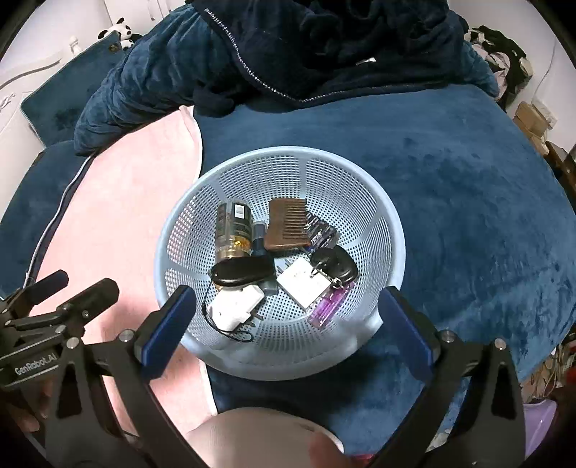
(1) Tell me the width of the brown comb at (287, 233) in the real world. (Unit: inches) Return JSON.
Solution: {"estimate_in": 1.6}
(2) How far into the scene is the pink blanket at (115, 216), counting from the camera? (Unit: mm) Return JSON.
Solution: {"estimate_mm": 300}
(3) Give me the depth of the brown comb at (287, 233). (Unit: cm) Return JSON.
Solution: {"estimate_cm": 23.2}
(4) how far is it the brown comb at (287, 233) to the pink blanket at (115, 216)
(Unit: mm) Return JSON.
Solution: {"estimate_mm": 310}
